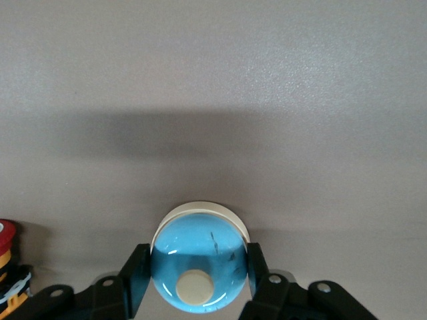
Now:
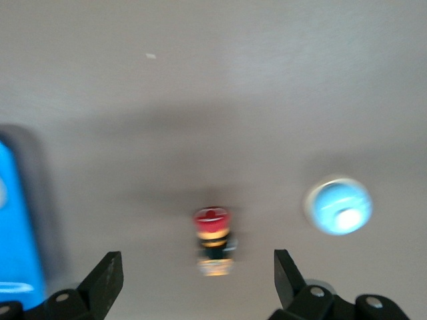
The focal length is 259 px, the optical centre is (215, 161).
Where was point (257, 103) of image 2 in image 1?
[67, 44]
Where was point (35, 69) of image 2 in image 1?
out of view
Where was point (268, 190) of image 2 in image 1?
[86, 206]
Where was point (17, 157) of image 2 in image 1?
out of view
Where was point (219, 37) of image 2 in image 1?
out of view
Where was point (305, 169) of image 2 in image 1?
[150, 180]
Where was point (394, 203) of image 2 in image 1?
[299, 266]
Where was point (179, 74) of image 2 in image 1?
out of view
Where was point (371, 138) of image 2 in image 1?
[267, 142]
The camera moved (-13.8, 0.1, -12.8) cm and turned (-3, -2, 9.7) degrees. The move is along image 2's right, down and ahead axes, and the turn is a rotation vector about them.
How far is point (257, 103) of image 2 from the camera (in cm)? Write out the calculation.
Same point in image 1: (67, 44)
Lens distortion: small
With the camera's turn undone = (67, 44) rotated by (3, 2, -9.7) degrees = (57, 56)
Shift in x = 57 − 257 = -200 px
Pixels from centre = 57 − 215 = -158 px
Depth = (focal length × move right − pixels from centre × move ahead) ÷ shift = (259 × (-13.8) − (-158) × (-12.8)) ÷ (-200) = (-3574.2 − 2022.4) ÷ (-200) = -5596.6 ÷ (-200) = 28.0 cm
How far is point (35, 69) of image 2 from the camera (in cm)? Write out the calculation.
Same point in image 1: out of view, so can't triangulate
Depth by eye ≈ 28.3 cm
